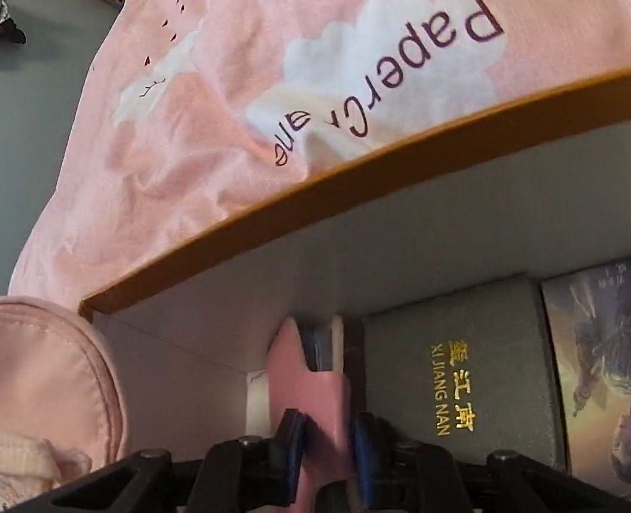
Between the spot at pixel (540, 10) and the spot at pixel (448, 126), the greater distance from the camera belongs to the spot at pixel (540, 10).
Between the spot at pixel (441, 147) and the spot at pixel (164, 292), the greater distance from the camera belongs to the spot at pixel (164, 292).
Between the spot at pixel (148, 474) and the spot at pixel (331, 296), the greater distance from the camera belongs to the spot at pixel (331, 296).
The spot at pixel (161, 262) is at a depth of 15.2 centimeters.
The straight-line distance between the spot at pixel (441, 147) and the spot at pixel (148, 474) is 9.8 centimeters.
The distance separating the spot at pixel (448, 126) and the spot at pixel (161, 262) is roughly 10.5 centimeters.
